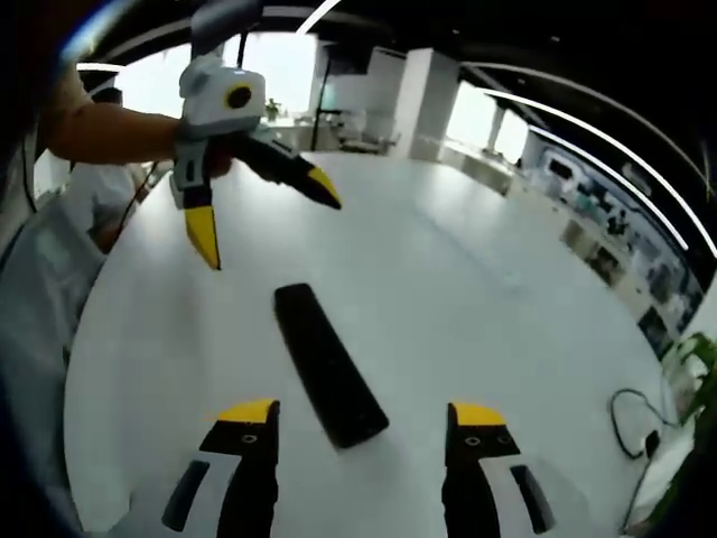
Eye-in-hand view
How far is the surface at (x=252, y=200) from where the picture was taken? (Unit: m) approx. 0.376 meters
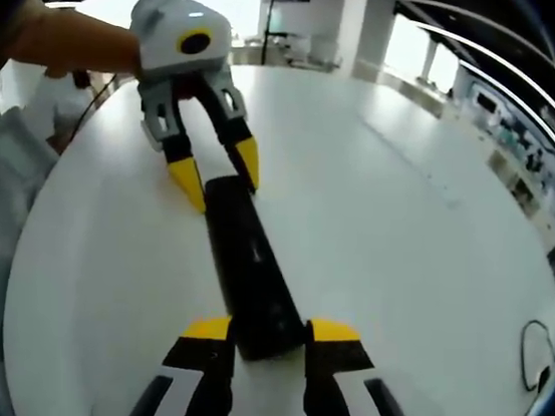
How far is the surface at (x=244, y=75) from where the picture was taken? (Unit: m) approx. 0.534 meters
